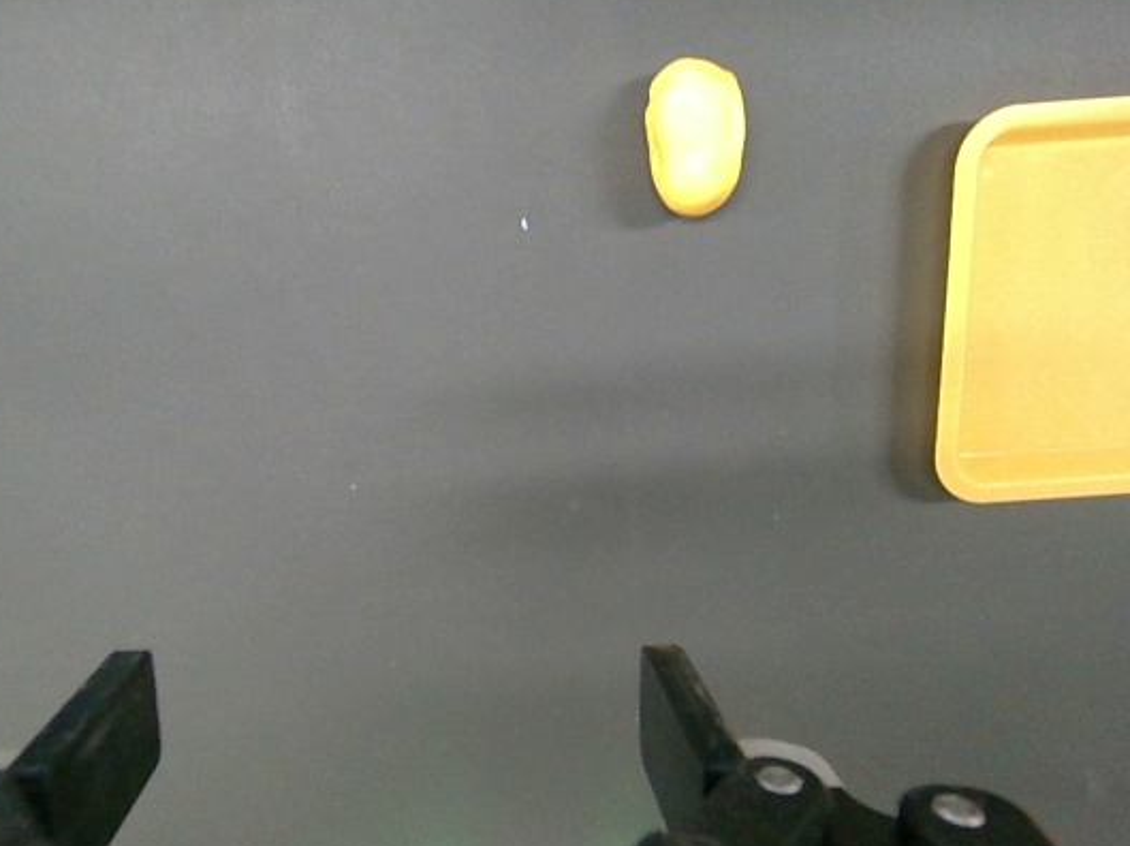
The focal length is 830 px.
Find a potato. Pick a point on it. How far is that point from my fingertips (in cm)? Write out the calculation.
Where the fingertips would meet: at (401, 702), depth ~ 16.4 cm
Potato: at (697, 137), depth ~ 49.8 cm
Forward = object depth - fingertip depth = 49.8 - 16.4 = 33.4 cm
Right of the fingertips ~ 15.8 cm
Down from the fingertips ~ -21.4 cm
Distance = sqrt(forward**2 + right**2 + down**2) = sqrt(33.4**2 + 15.8**2 + (-21.4)**2) = 42.7 cm
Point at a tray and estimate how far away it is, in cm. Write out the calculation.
Position in the image: (1043, 295)
Edge pixels: (1031, 105), (1031, 498)
Span in the image = 498 - 105 = 393 px
True span ~ 25.7 cm
Distance from the camera = focal length * true span / span in the image = 830 * 25.7 / 393 = 54.3 cm
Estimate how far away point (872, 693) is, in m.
0.622
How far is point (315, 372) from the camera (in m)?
0.574
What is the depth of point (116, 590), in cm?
61.0
